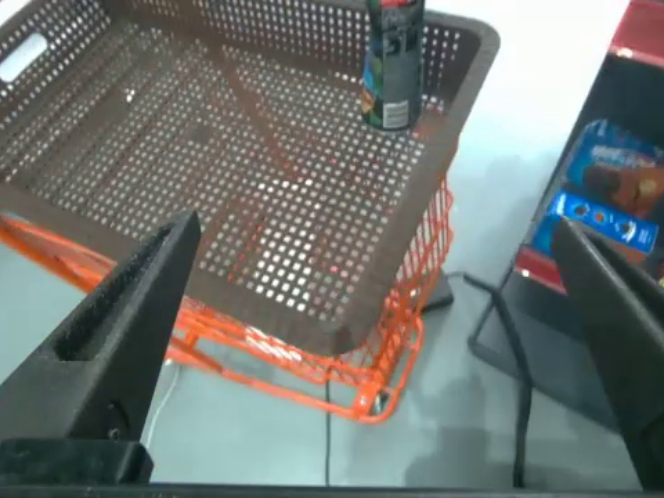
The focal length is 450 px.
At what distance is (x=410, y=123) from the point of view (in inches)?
19.46

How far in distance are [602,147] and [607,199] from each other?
0.10 metres

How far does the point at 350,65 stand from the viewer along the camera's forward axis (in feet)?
1.80

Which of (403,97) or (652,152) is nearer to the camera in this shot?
(403,97)

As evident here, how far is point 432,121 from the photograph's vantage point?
50.4 cm

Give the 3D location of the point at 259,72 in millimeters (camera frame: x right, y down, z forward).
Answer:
(-92, -226, 586)

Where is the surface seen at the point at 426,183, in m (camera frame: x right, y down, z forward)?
(0.080, -0.055, 0.379)

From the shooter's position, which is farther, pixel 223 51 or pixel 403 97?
pixel 223 51

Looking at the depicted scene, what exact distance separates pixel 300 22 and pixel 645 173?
538 mm

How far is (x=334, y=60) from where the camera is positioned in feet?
1.81

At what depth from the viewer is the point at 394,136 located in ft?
1.66

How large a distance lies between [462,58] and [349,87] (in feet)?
0.47

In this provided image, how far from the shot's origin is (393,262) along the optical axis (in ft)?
1.14

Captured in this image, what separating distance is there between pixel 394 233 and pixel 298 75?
314 millimetres

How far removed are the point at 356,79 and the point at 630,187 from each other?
46.4cm

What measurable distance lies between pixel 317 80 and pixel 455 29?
0.18 metres

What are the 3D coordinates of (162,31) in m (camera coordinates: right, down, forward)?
(-0.238, -0.307, 0.644)

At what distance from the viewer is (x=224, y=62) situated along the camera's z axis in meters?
0.60

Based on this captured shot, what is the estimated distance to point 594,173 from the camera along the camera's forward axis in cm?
71.0

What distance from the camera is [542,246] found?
2.298 feet
